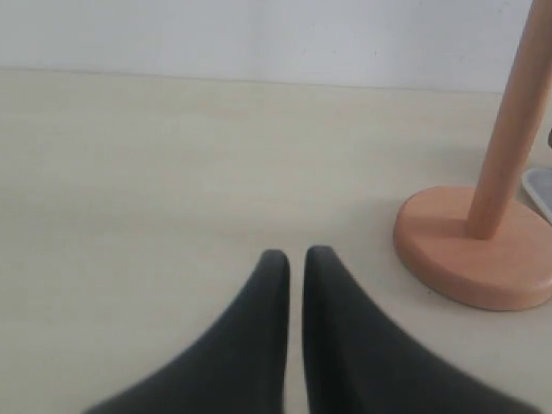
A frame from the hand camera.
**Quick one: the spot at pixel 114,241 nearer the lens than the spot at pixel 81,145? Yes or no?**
Yes

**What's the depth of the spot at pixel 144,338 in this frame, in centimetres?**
32.2

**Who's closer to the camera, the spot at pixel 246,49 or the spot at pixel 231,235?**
spot at pixel 231,235

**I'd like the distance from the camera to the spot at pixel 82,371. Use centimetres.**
30.3

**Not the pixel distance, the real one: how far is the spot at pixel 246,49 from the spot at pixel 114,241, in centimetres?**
33.6

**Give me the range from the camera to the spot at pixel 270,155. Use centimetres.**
50.5

